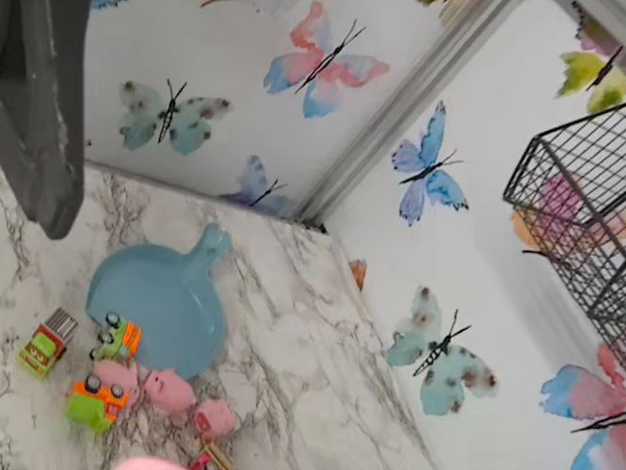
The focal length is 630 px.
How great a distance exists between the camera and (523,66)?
809 millimetres

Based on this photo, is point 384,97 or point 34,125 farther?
point 384,97

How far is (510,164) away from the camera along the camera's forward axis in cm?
79.6

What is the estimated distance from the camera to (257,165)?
0.91 metres

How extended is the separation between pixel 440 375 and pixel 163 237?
1.143ft

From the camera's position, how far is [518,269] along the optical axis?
76.0 cm

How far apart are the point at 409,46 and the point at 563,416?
1.402 ft

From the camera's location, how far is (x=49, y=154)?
0.13 meters

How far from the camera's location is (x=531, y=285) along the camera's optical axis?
0.75m

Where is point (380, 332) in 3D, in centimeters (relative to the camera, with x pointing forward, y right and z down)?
(86.7, 7.7, 11.7)

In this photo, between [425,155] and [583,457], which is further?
[425,155]

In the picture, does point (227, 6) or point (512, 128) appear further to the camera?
point (512, 128)

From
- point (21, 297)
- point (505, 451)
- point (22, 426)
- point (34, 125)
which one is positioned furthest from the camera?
point (505, 451)

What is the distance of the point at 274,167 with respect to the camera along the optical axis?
924 mm

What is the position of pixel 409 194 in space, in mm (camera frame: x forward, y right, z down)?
(883, 109, -44)

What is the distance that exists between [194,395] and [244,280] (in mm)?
189

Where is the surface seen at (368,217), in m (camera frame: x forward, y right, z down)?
(0.927, 0.064, -0.020)

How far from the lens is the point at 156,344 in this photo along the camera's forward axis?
60.2cm

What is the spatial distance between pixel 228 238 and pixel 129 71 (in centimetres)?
22.4

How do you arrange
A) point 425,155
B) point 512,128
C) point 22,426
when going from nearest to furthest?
point 22,426 < point 512,128 < point 425,155

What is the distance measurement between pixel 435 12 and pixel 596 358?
39.8 cm

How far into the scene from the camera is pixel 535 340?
730mm

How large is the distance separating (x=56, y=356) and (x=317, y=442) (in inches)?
11.49
